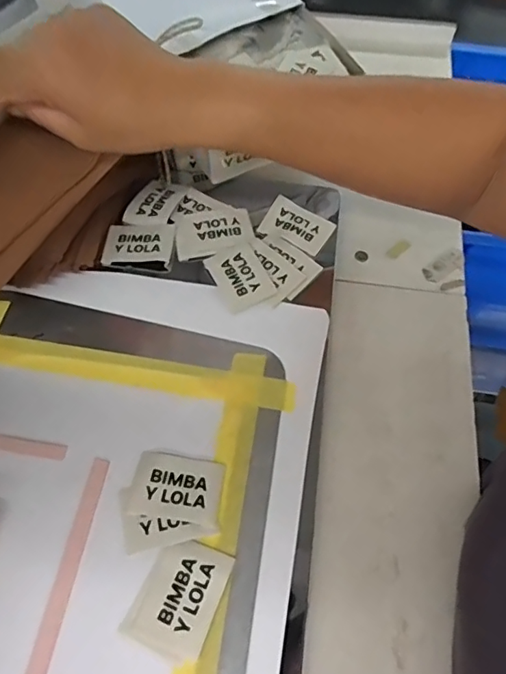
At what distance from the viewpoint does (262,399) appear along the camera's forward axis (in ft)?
1.204

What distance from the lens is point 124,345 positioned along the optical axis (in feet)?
1.284

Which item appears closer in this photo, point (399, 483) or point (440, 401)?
point (399, 483)

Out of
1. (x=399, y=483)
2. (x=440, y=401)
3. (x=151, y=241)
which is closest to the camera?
(x=399, y=483)

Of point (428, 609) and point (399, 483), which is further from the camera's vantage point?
point (399, 483)

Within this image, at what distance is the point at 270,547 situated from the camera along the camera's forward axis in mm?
319

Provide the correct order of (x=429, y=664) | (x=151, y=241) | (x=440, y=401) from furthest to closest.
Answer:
(x=151, y=241) → (x=440, y=401) → (x=429, y=664)

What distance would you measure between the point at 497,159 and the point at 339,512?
24.4 cm

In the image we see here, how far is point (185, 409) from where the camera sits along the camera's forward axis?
1.191 ft

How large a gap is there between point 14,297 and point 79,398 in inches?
4.42

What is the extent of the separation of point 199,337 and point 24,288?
15.1 cm

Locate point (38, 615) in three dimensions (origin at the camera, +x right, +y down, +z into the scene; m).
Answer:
(-0.127, 0.165, 0.295)

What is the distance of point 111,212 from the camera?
44.7cm

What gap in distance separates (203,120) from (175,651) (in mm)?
319

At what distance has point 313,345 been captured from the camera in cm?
39.2

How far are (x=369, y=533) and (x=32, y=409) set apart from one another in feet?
0.816

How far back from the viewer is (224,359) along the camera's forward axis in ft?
1.261

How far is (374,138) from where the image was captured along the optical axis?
0.327 meters

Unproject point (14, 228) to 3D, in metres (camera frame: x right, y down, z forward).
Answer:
(-0.177, -0.080, 0.377)

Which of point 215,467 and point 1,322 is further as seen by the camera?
point 1,322

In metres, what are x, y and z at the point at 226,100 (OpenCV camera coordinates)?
(-0.017, -0.147, 0.321)

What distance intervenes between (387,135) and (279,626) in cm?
30.6

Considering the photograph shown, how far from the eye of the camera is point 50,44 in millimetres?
307
